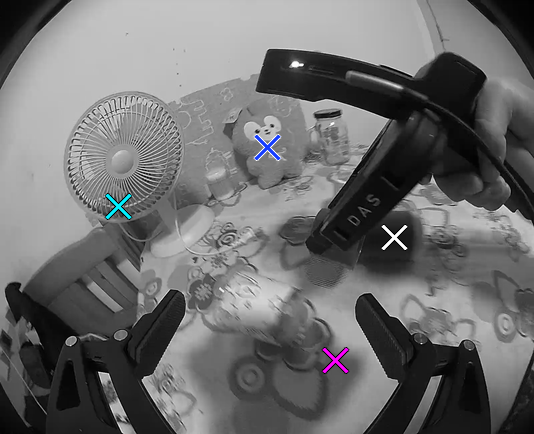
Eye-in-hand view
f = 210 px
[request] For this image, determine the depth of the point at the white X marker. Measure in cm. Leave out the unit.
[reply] 20.8
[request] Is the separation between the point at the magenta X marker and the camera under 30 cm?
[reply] yep
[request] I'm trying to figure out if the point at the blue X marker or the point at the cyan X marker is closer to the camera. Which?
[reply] point at the cyan X marker
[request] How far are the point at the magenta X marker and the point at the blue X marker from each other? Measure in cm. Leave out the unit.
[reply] 43.1
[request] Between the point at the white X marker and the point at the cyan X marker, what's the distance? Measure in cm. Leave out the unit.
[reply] 39.3
